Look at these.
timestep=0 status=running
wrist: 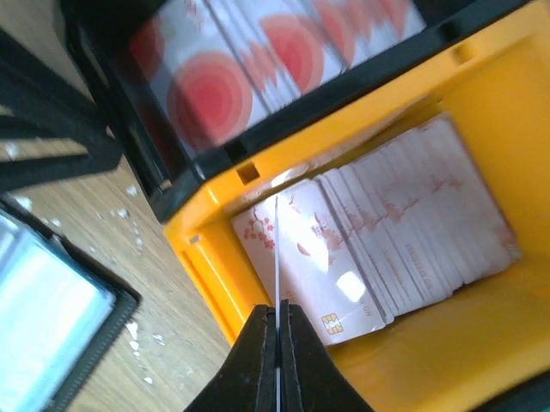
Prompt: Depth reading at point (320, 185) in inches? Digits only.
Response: 7.0

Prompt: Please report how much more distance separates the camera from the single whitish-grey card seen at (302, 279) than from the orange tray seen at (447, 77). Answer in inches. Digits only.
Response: 2.6

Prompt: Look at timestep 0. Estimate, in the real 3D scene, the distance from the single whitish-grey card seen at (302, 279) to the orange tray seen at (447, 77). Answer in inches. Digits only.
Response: 4.6

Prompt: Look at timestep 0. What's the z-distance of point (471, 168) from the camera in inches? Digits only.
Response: 6.9

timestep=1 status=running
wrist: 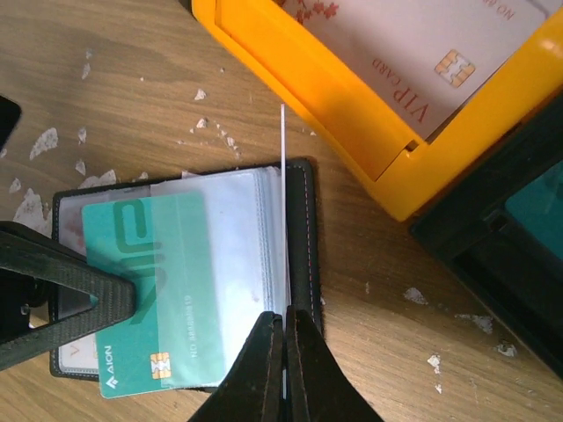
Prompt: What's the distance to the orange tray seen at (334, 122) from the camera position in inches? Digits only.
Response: 4.5

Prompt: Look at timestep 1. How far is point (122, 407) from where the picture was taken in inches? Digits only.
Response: 7.1

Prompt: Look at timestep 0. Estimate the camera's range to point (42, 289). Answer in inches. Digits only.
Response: 7.7

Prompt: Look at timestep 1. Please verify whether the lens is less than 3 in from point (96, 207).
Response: No

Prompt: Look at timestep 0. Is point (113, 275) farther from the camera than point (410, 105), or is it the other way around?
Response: point (113, 275)

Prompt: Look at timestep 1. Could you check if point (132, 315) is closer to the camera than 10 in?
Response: Yes

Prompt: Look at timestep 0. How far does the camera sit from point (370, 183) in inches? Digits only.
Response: 6.9

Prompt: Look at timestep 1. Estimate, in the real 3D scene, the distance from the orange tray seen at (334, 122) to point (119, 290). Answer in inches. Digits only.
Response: 4.4

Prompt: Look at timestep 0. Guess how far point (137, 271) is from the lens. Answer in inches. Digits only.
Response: 8.1

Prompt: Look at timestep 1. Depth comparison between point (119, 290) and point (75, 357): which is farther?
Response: point (75, 357)

